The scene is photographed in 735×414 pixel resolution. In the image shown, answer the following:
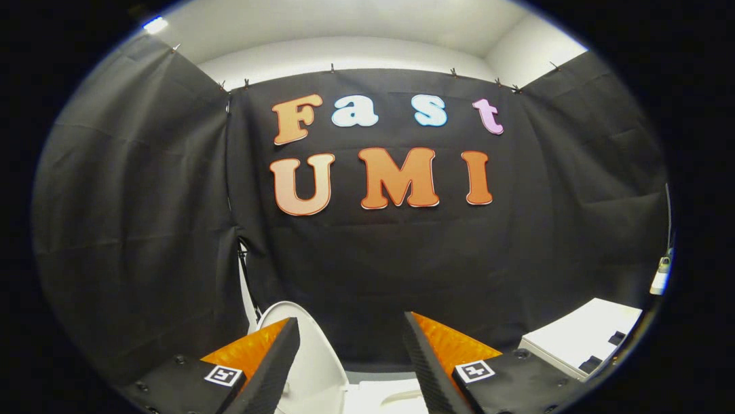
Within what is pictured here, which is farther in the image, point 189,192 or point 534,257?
point 534,257

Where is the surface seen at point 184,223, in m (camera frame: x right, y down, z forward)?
(-0.758, 0.056, 0.697)

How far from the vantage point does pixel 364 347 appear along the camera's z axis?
3.175 feet

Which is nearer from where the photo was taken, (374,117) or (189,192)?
(189,192)

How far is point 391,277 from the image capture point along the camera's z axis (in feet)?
3.163

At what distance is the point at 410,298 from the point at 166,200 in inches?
46.85

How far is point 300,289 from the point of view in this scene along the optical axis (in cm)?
101.1

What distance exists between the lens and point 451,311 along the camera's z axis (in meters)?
0.944

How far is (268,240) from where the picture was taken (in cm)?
104.4

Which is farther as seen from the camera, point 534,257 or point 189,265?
point 534,257

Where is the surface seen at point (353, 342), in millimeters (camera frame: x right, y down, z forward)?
(-61, 815, 971)

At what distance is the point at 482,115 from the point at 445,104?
234 millimetres

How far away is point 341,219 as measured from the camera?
3.264 feet

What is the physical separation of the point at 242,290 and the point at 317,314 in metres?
0.430

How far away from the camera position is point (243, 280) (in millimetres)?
987

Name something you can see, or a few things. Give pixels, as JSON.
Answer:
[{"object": "white toilet lid", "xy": [309, 364]}]

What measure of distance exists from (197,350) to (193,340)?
2.34 inches

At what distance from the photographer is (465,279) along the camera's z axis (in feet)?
3.139
